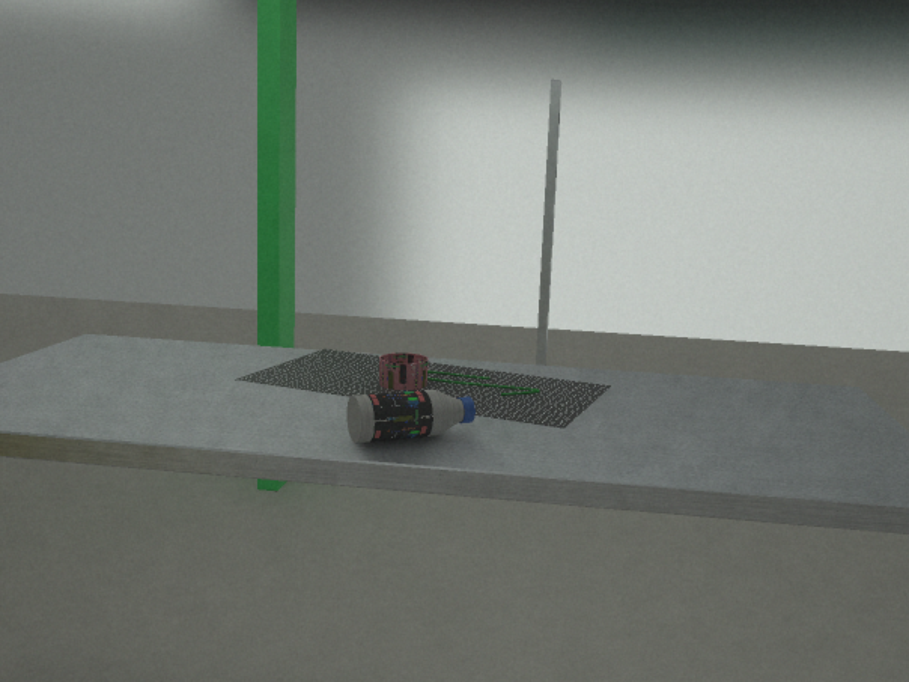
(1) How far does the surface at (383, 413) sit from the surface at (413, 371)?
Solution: ~25 cm.
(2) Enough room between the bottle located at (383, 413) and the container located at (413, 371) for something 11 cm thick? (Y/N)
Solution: Y.
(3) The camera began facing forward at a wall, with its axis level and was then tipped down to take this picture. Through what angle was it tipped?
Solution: ~11 deg.
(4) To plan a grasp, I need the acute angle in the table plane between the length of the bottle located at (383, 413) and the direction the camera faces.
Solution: ~66 deg.
